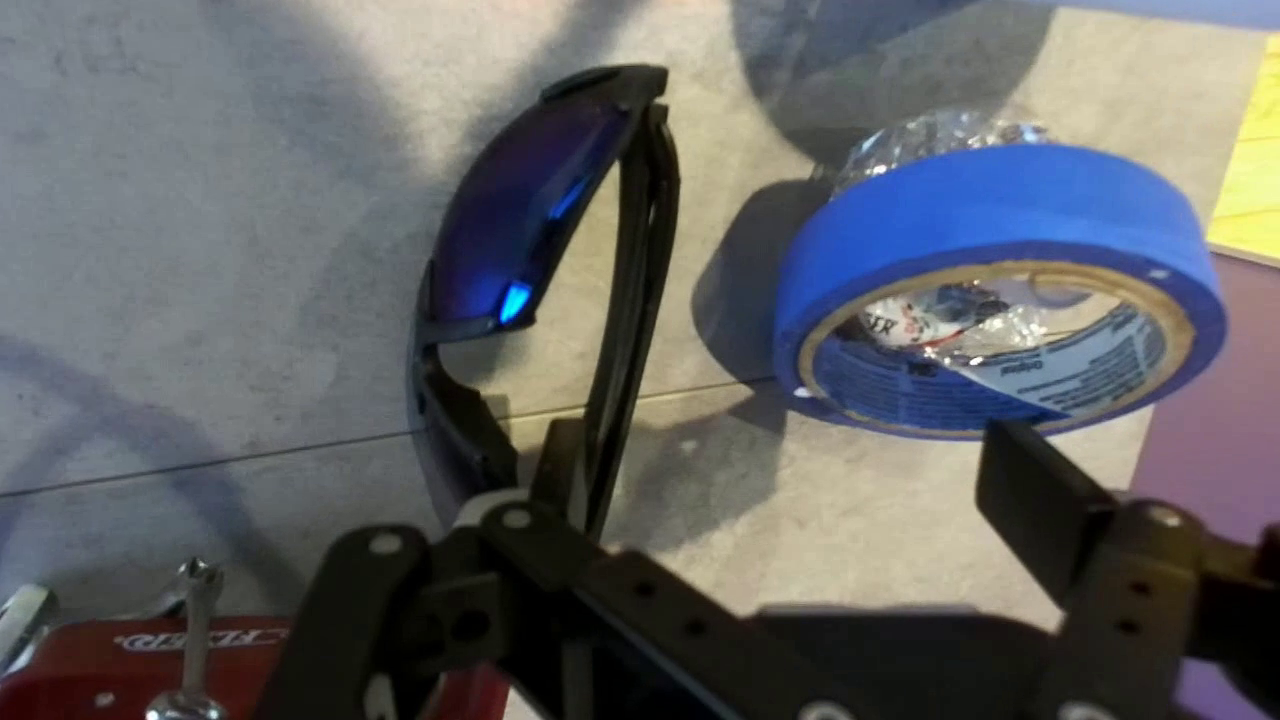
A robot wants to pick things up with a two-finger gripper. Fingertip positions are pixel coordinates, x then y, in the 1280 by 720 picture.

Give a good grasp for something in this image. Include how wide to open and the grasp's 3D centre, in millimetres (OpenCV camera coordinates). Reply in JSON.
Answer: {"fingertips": [[511, 56], [528, 432]], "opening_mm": 89, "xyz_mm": [-29, -23, 170]}

